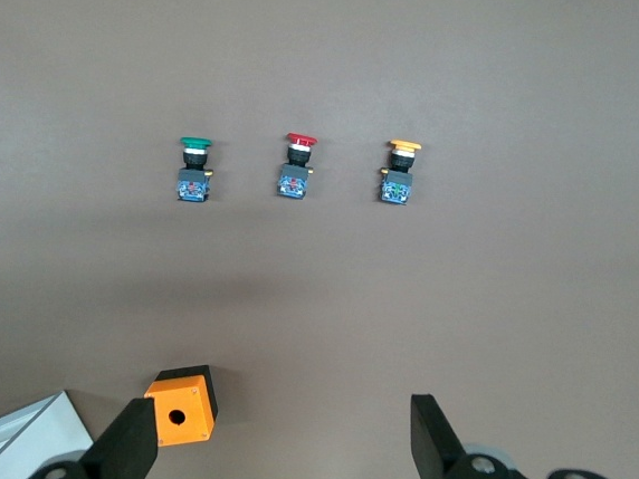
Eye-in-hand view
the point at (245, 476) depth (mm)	635
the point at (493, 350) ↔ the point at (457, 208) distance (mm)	211
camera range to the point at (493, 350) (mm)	611
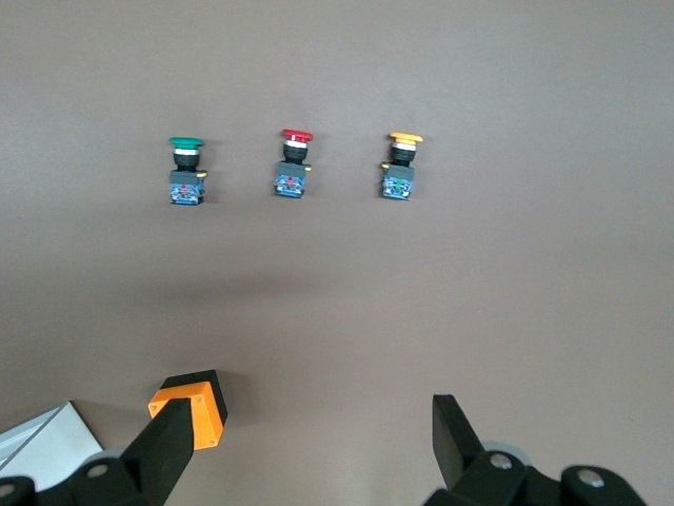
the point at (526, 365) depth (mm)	580
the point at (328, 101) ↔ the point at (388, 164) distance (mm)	105
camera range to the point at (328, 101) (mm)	489
